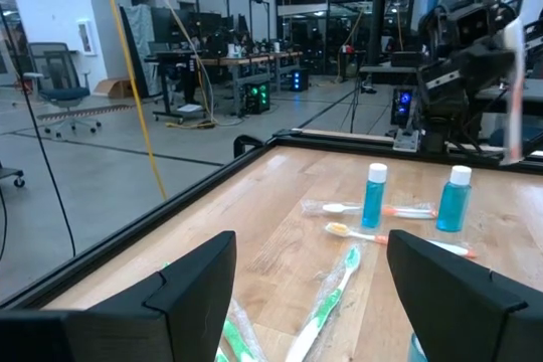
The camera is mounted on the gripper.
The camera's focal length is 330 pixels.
Query: alignment move for the wrapped pink-white toothbrush at pixel (512,91)?
Result: right by 28.4 cm and up by 2.7 cm
Query: find the forward offset of the wrapped pink-white toothbrush at pixel (512,91) from the fingertips along the gripper's pointing direction
Result: 33.1 cm
